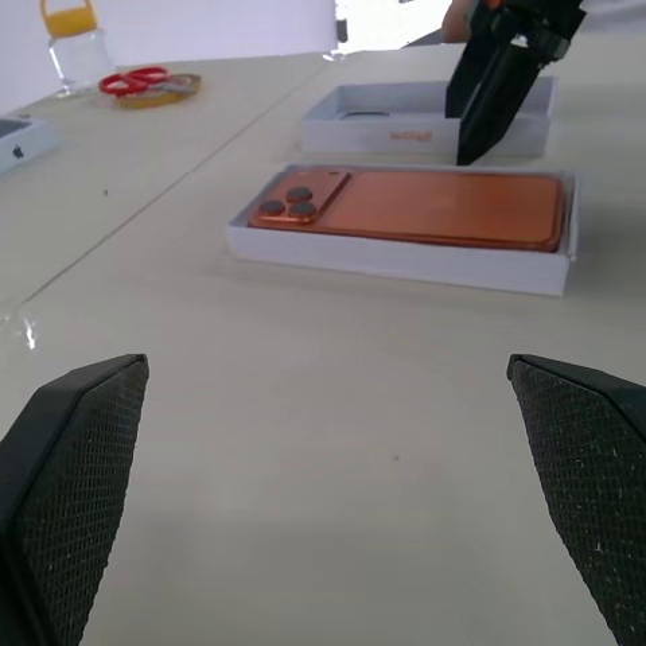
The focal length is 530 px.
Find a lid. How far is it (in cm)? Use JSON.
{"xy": [74, 20], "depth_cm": 67.4}
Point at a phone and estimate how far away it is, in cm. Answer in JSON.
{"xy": [316, 201], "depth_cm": 29.8}
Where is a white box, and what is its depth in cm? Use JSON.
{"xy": [532, 272], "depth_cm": 23.4}
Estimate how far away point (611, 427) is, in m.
0.07
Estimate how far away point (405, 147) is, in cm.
38.4
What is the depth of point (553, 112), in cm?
39.9
